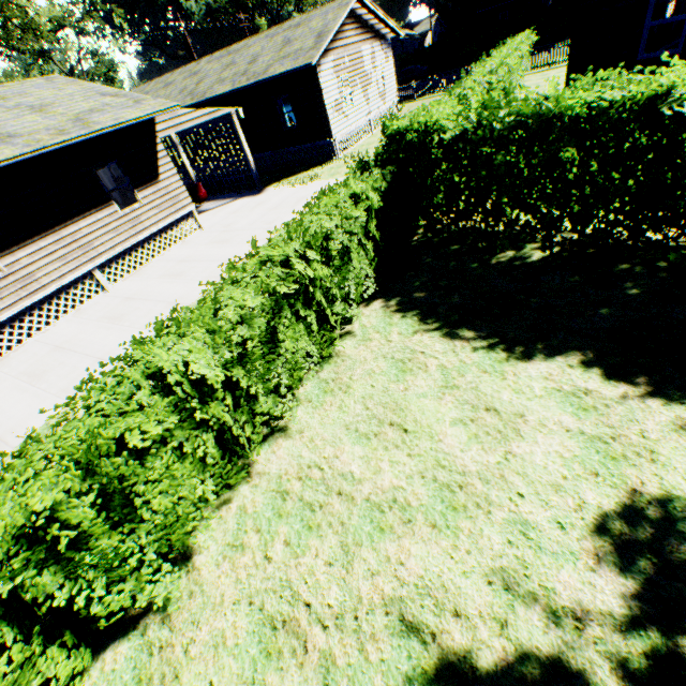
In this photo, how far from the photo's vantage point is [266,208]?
15.7 meters

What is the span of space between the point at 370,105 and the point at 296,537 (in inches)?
988

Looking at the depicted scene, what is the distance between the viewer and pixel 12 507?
111 inches

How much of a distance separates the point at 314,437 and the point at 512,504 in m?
2.77

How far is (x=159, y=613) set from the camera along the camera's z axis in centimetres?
396

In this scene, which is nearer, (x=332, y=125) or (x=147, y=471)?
(x=147, y=471)

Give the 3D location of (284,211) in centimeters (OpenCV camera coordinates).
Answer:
(-249, -560, 1463)

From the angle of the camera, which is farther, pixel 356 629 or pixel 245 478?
pixel 245 478

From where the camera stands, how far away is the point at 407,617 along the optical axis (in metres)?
3.36

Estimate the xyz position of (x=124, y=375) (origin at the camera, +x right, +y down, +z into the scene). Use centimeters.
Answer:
(-257, 38, 404)

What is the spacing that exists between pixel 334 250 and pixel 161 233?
11069mm

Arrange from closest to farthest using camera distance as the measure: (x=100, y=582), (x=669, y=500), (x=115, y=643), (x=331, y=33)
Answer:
(x=100, y=582) → (x=669, y=500) → (x=115, y=643) → (x=331, y=33)

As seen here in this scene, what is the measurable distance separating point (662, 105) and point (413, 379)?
5005mm

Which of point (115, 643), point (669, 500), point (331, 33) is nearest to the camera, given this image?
point (669, 500)

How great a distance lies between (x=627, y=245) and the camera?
622 centimetres

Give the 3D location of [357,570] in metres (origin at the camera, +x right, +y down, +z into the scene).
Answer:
(0.16, 2.51, 3.78)

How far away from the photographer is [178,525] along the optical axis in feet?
12.7

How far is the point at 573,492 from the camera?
3822mm

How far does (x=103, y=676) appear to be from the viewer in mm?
3635

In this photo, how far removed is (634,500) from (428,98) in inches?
1330

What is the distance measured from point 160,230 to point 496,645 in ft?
52.1

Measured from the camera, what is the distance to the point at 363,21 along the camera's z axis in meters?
20.2
